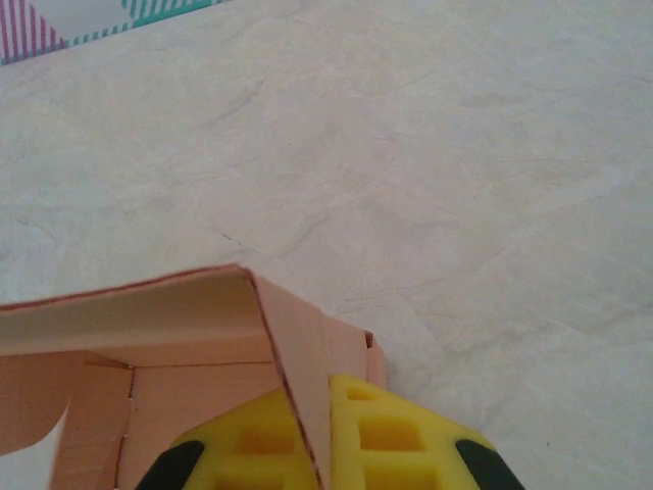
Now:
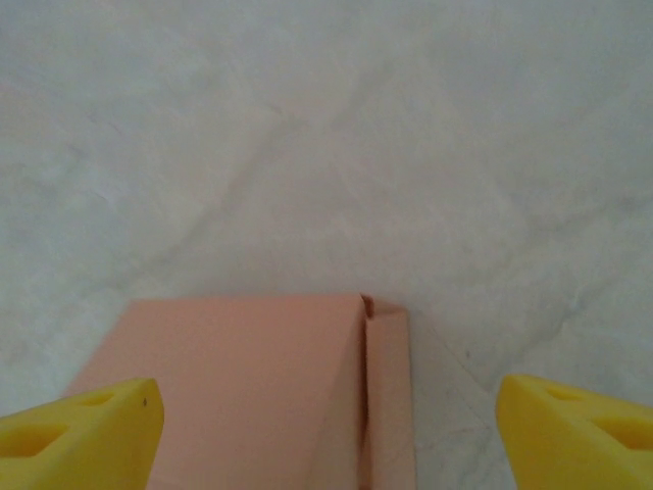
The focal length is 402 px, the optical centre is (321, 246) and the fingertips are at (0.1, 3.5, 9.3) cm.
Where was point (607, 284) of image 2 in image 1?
[504, 400]
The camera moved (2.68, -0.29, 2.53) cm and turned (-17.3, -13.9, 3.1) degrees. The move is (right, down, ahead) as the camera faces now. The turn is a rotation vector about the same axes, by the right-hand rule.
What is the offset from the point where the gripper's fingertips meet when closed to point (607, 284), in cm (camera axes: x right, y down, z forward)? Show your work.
Match in image 1: (504, 400)
Lens distortion: small
With the camera's turn undone = (504, 400) rotated by (17.3, 13.9, -3.1) degrees = (627, 271)
Disparity in x = 627 - 607 = 20 px
Pixels from centre = 627 - 321 = 306 px
Depth = (focal length * move right - pixels from centre * move ahead) / disparity = (402 * 2.68 - 306 * 2.53) / 20 = (1077.36 - 774.18) / 20 = 303.18 / 20 = 15.2 cm
Right of the camera = (x - centre x) * depth / focal length = (607 - 321) * 15.2 / 402 = 10.8 cm
Down from the camera = (y - centre y) * depth / focal length = (284 - 246) * 15.2 / 402 = 1.4 cm
Offset = (right, down, depth) - fingertips = (10.8, 1.4, 15.2) - (0.1, 3.5, 9.3) = (10.7, -2.1, 5.9) cm
Would closing now pinch that exact spot? no
